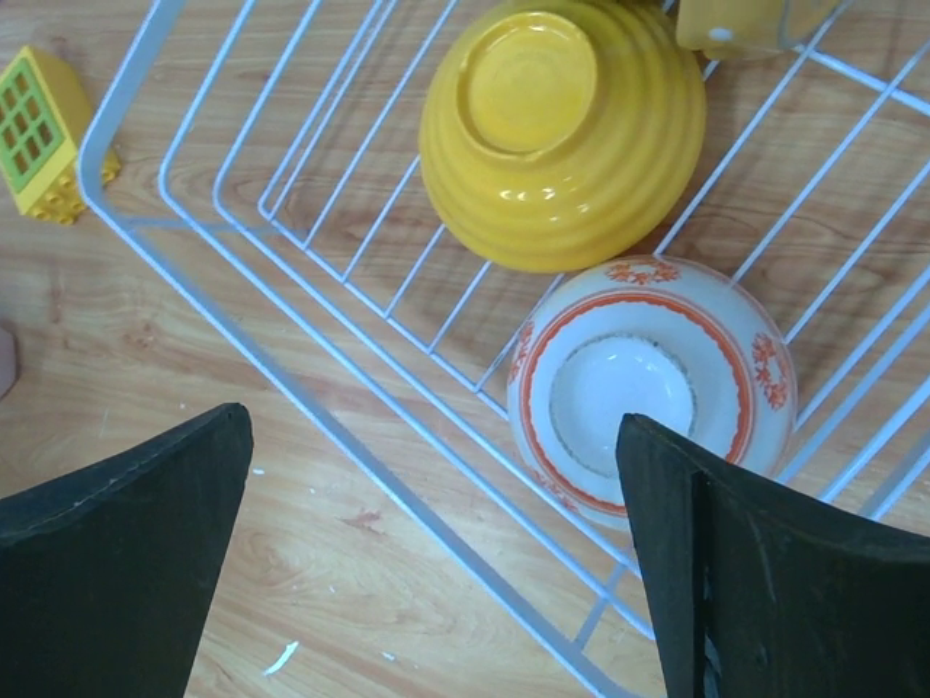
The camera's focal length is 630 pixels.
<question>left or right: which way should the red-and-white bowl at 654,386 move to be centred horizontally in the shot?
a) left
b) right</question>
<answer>a) left</answer>
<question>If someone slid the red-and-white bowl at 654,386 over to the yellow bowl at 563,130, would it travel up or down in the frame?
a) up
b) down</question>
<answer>a) up</answer>
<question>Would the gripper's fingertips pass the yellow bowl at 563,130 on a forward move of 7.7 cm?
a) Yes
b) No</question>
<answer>b) No</answer>
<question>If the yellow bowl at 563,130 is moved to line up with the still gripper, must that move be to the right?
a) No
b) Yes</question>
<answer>a) No</answer>
